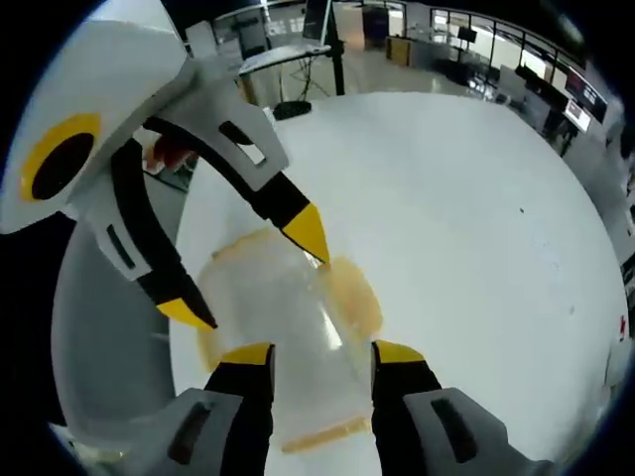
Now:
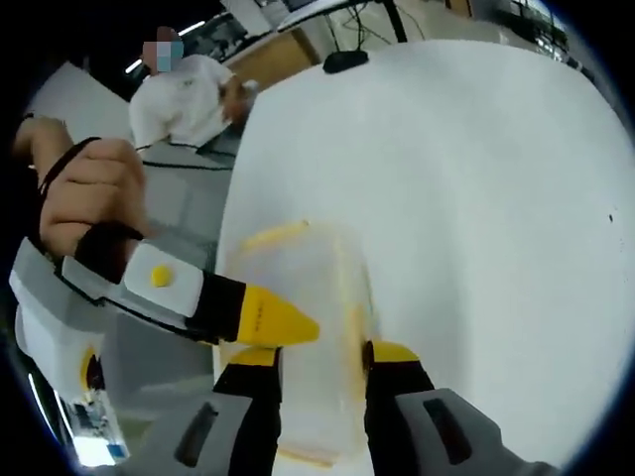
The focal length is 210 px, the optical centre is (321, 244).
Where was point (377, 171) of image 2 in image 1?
[319, 199]
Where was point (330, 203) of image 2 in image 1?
hidden
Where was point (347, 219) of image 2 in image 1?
hidden
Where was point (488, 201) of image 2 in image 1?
[409, 216]
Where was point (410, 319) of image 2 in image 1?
[359, 307]
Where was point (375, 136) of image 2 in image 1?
[316, 173]
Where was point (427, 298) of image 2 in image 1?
[370, 289]
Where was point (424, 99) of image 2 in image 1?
[357, 144]
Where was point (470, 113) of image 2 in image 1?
[394, 154]
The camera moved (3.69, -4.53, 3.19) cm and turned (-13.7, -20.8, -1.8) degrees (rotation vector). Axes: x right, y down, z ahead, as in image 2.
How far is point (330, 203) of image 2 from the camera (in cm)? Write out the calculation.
In image 1: hidden, so can't triangulate
Depth by eye ≈ 22.9 cm
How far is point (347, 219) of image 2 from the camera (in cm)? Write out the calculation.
In image 1: hidden, so can't triangulate
Depth by eye ≈ 21.4 cm
